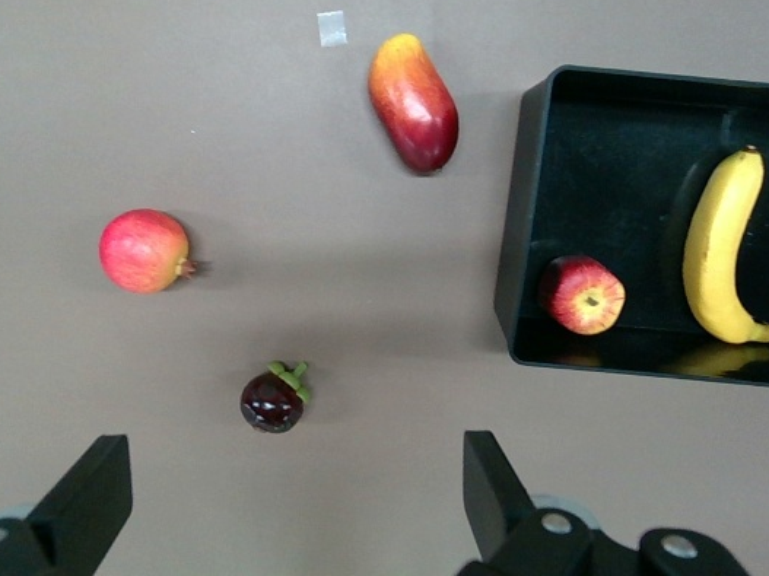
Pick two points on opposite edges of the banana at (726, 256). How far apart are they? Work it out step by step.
Physical span ≈ 17.0 cm
Edges: (718, 165), (734, 343)
Apparent span = √((734 - 718)² + (343 - 165)²) = 179 px
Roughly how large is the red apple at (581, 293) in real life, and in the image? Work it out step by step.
Physical span ≈ 6.4 cm
Edges: (557, 321), (606, 266)
Apparent span = √((606 - 557)² + (321 - 266)²) = 74 px
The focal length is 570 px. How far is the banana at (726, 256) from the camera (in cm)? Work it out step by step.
Depth = focal length × physical span / apparent span = 570 × 17.0 / 179 = 54.1 cm
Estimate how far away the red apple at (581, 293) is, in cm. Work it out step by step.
Depth = focal length × physical span / apparent span = 570 × 6.4 / 74 = 49.3 cm
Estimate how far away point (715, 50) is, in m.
0.512
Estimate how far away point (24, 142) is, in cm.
54.6
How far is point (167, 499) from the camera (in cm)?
61.4
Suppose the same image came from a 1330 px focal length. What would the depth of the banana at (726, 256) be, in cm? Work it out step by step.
Depth = focal length × physical span / apparent span = 1330 × 17.0 / 179 = 126.3 cm
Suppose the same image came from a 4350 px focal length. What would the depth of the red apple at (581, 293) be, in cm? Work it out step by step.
Depth = focal length × physical span / apparent span = 4350 × 6.4 / 74 = 376.2 cm
